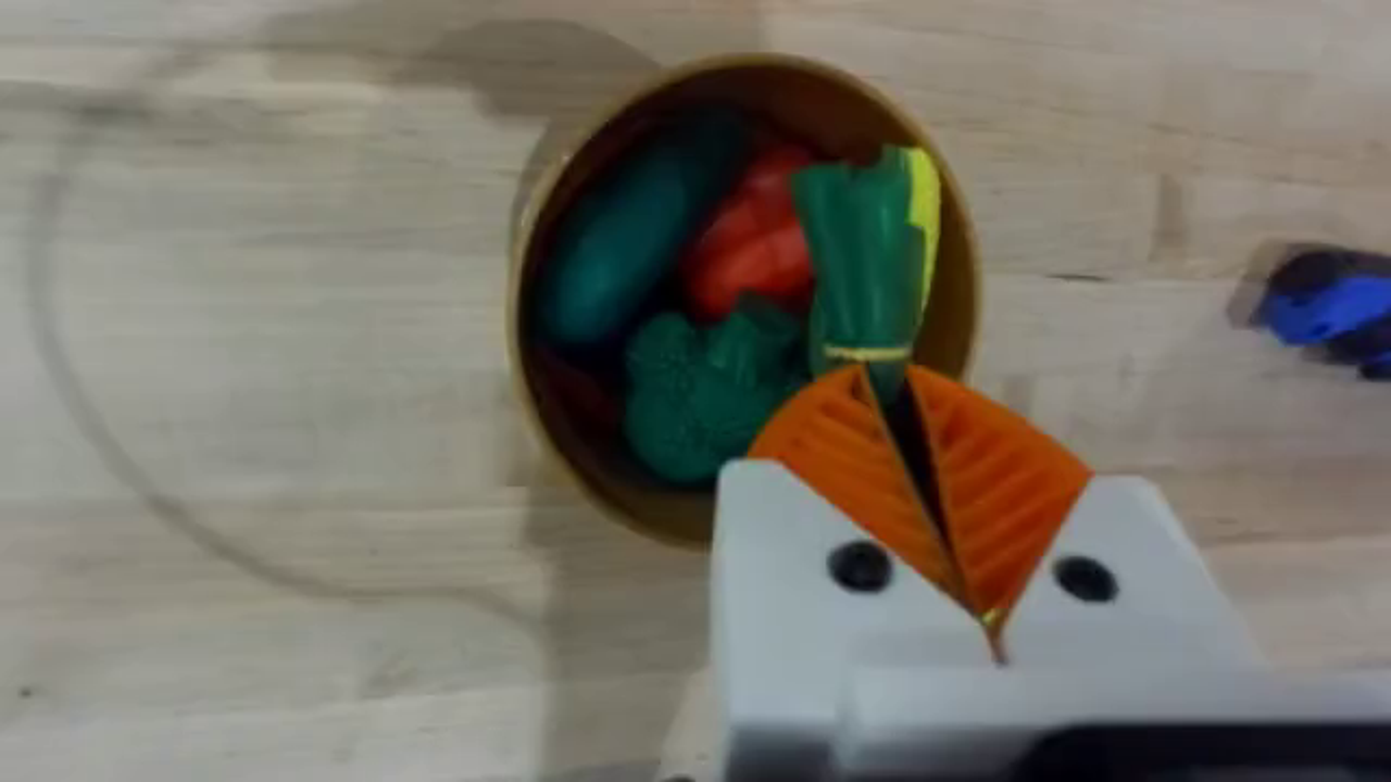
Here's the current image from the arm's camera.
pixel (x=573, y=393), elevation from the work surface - 58 millimeters
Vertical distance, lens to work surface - 303 millimeters
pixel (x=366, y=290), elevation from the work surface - 0 millimeters
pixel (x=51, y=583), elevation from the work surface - 0 millimeters
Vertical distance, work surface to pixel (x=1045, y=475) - 211 millimeters
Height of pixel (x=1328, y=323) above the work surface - 34 millimeters
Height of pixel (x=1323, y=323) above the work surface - 33 millimeters
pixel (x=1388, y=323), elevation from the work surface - 36 millimeters
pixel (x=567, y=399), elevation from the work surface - 58 millimeters
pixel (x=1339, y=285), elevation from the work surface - 33 millimeters
